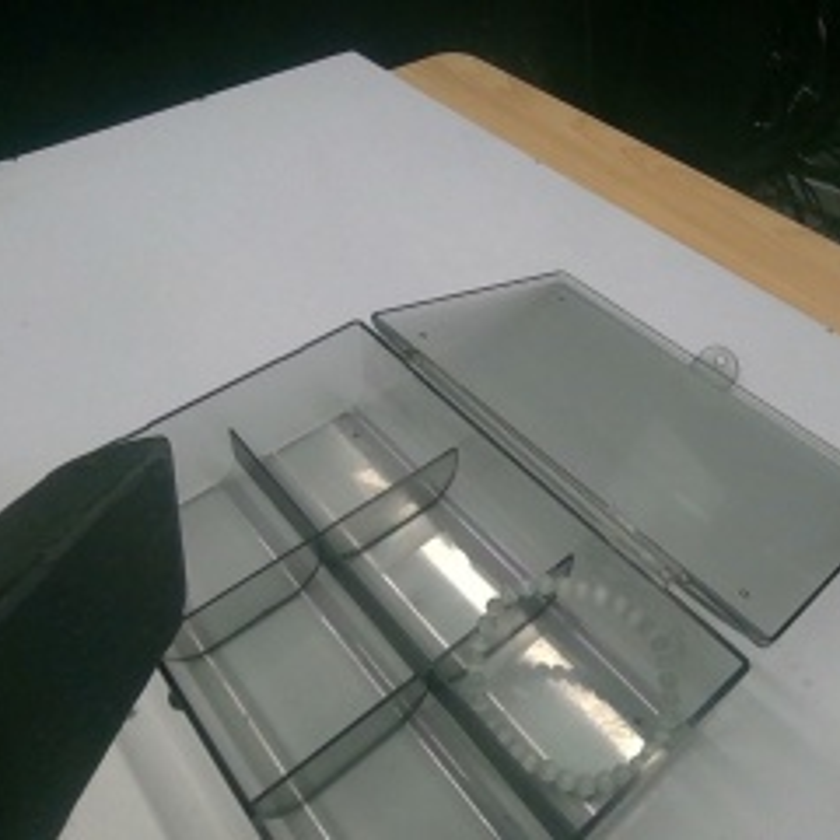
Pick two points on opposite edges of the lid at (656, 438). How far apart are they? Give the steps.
Real size: about 19.2 cm
Edge pixels: (484, 292), (823, 579)
Apparent size = sqrt((823 - 484)^2 + (579 - 292)^2) = 444 px
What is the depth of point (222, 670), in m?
0.24
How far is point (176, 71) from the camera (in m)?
0.57
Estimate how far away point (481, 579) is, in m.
0.26
